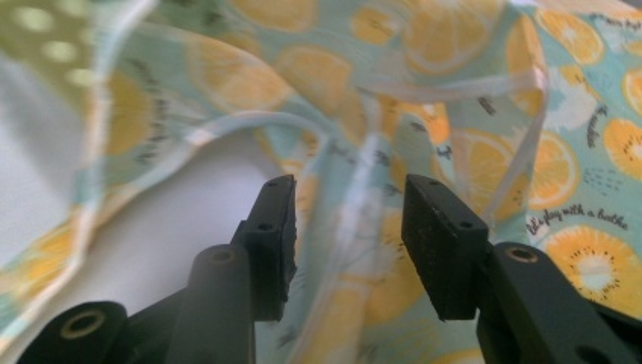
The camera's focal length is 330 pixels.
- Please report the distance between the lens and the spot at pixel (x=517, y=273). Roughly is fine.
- ~6 centimetres
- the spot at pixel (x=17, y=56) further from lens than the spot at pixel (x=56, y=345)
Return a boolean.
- True
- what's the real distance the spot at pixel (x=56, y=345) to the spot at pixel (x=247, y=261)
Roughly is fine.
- ~3 centimetres
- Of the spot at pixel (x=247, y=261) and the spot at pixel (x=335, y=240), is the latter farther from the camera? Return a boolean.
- True
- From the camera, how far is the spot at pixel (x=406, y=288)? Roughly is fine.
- ~12 centimetres
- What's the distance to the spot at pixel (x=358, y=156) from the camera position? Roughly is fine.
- ~16 centimetres
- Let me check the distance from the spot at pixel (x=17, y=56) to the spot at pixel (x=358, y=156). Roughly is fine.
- ~15 centimetres
